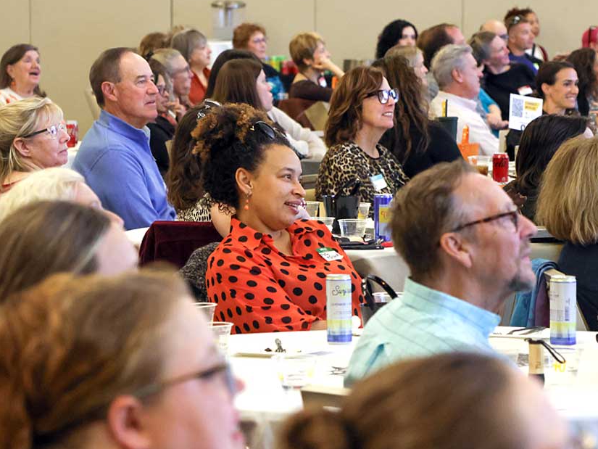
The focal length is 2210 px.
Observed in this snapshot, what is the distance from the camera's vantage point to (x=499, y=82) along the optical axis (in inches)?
841

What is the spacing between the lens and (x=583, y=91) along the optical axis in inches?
748

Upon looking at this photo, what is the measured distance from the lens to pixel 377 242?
927 centimetres

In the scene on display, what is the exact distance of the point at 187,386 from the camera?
2.27 metres

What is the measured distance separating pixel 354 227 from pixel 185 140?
3.07ft

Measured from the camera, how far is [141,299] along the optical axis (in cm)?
225

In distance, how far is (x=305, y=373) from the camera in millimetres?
5059

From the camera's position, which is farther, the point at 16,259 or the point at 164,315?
the point at 16,259

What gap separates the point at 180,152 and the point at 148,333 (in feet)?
22.6

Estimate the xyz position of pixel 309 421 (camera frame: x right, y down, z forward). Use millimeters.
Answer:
(10, 195, 2186)

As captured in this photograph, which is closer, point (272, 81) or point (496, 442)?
point (496, 442)

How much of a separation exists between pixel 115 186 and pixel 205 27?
14.5 metres

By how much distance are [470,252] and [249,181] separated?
2454mm

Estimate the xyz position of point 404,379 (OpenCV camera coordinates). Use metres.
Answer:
(0.10, 0.15, 2.11)

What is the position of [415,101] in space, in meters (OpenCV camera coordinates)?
(0.67, -0.71, 12.66)

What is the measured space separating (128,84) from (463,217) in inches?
268

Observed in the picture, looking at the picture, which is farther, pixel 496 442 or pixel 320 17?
pixel 320 17

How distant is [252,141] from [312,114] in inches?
424

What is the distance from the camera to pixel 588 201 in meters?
7.31

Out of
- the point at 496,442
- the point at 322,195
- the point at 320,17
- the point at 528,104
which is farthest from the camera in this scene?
the point at 320,17

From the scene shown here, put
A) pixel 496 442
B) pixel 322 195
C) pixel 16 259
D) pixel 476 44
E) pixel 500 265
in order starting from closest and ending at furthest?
pixel 496 442 → pixel 16 259 → pixel 500 265 → pixel 322 195 → pixel 476 44

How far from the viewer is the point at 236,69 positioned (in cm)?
1365

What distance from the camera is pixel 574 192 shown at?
7323 millimetres
